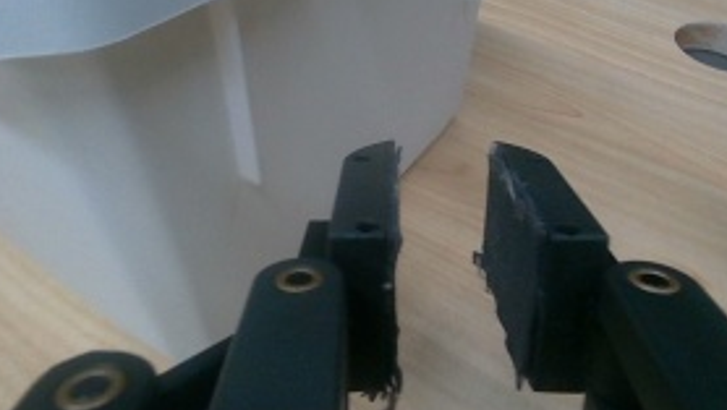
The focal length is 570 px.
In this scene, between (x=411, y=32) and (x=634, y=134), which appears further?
(x=634, y=134)

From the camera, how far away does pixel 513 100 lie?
25.6cm

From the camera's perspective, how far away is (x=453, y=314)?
0.598 ft

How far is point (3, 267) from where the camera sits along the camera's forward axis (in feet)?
0.64

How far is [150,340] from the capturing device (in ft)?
0.53

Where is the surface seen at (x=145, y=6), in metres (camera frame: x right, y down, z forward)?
(-0.029, -0.027, 0.076)

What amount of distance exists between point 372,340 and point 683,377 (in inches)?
1.54

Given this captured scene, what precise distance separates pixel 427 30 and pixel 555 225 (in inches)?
4.32

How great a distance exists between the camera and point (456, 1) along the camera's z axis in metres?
0.18

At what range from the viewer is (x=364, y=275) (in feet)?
0.25

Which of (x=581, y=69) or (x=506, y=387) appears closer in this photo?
(x=506, y=387)

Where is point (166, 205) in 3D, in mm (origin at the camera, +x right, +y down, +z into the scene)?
(-38, 0, 113)

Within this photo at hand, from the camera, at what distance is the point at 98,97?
90 mm

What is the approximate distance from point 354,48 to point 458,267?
0.09 m

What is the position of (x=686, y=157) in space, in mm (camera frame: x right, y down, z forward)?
(135, -20, 230)

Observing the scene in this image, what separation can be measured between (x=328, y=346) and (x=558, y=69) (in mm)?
248

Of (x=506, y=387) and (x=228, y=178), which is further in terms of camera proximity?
(x=506, y=387)

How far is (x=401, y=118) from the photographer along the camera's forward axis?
0.619ft

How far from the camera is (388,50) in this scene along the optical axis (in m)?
0.16

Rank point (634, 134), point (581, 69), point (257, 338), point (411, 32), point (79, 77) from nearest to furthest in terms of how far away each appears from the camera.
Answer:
point (257, 338) < point (79, 77) < point (411, 32) < point (634, 134) < point (581, 69)

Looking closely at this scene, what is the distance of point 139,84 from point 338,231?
0.04 m

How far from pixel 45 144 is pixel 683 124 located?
0.25m

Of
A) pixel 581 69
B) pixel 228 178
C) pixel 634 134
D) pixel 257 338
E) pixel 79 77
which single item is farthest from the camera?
pixel 581 69
